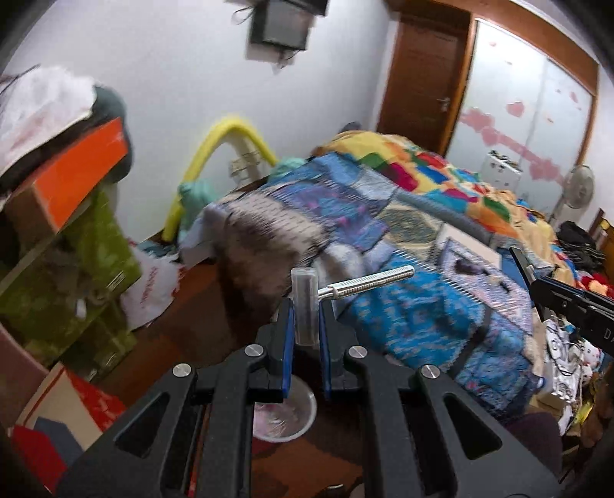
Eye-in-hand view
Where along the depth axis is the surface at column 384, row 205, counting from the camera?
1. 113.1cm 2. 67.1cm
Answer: 2
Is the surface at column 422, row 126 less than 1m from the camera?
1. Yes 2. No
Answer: 2
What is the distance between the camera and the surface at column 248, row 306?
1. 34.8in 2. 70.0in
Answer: 1
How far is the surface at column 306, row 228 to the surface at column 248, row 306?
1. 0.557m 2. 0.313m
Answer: 1
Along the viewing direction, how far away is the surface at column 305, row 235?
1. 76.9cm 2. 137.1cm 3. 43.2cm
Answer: 3
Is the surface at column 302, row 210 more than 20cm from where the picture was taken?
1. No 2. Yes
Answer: 2
